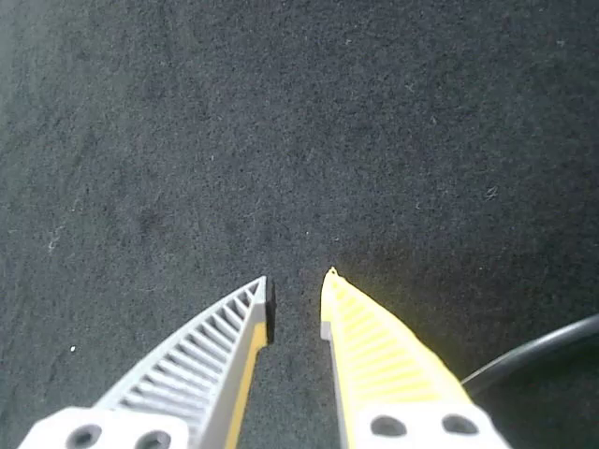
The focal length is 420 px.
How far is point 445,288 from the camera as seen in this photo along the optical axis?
0.472 ft

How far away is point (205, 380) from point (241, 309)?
28 mm

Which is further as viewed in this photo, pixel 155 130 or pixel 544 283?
pixel 155 130

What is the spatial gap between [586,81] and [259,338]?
0.136 metres

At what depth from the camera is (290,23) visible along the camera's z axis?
190 millimetres

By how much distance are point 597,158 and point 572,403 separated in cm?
7.6

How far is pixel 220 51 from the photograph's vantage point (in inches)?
7.90

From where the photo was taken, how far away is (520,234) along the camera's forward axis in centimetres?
13.9

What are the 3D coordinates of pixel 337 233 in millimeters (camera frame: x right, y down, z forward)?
(18, 5, 161)

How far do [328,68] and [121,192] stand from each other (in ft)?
0.366

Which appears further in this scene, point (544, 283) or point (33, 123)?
point (33, 123)

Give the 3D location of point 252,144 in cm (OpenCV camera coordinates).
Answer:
(-1.6, -3.3, 18.3)

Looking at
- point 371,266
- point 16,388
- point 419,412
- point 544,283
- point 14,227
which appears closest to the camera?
point 419,412

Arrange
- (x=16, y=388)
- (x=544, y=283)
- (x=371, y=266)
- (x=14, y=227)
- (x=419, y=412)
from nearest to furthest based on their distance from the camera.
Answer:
(x=419, y=412)
(x=544, y=283)
(x=371, y=266)
(x=16, y=388)
(x=14, y=227)

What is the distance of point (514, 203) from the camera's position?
0.466 ft

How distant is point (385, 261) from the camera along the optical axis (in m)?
0.153

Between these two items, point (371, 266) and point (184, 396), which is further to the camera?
point (371, 266)

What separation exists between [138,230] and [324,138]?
0.094 m

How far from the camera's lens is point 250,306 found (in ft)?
0.371

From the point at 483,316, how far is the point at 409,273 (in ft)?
0.087

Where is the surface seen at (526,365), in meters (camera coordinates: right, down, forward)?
(0.072, 0.044, 0.130)

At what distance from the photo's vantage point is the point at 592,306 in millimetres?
128

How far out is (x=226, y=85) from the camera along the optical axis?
0.195m
